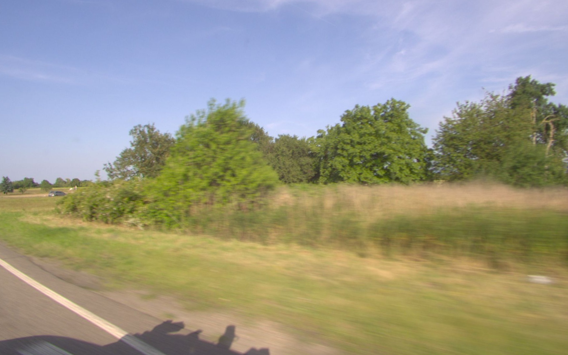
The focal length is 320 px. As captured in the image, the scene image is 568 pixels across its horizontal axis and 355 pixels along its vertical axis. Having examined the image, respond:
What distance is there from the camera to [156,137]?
25.5m

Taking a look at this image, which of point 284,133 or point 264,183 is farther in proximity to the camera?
point 284,133

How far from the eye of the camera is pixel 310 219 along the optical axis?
31.5ft

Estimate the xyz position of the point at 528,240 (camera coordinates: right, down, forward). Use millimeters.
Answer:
(4275, 1072, 5748)

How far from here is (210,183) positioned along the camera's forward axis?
12.2m

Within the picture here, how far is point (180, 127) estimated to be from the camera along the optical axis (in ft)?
41.3

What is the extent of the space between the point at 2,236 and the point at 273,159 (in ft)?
114

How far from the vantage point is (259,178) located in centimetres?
1235

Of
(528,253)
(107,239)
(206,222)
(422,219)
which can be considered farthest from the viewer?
(206,222)

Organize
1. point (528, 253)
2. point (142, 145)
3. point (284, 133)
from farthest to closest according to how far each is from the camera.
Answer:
point (284, 133), point (142, 145), point (528, 253)

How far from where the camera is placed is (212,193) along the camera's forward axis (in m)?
13.0

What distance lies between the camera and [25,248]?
8.15 metres

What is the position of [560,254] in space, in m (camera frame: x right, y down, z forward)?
(4.56, 1.22, 5.41)

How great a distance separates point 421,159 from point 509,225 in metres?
33.4

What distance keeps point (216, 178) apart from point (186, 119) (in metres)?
2.52

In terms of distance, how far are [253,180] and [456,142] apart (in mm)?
26977

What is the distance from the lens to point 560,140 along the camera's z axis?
1678 inches

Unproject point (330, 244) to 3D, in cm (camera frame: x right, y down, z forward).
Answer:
(115, 162, 803)

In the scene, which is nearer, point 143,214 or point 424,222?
point 424,222

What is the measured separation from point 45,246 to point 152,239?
2535mm

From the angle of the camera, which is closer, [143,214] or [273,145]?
[143,214]

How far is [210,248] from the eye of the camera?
8.00m

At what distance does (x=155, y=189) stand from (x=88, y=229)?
8.80 ft
